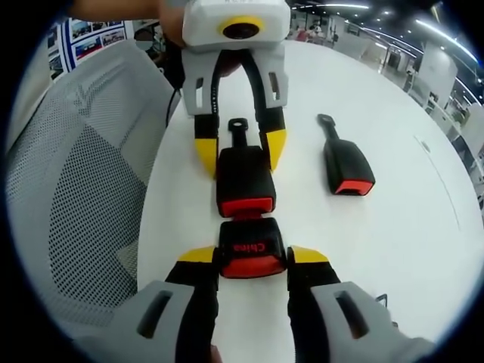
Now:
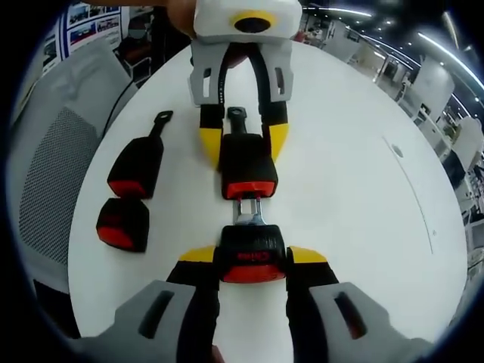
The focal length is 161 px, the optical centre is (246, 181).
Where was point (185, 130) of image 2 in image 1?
hidden
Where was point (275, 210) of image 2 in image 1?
[369, 206]
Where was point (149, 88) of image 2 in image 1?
hidden
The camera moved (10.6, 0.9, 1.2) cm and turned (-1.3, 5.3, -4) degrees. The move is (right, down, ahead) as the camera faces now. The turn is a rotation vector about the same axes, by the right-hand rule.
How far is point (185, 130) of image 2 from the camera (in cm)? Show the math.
Match in image 1: hidden, so can't triangulate
Depth ~ 20.9 cm
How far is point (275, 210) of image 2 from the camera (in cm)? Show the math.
Match in image 1: (369, 206)
Lens distortion: too large to triangulate
Depth ~ 15.7 cm
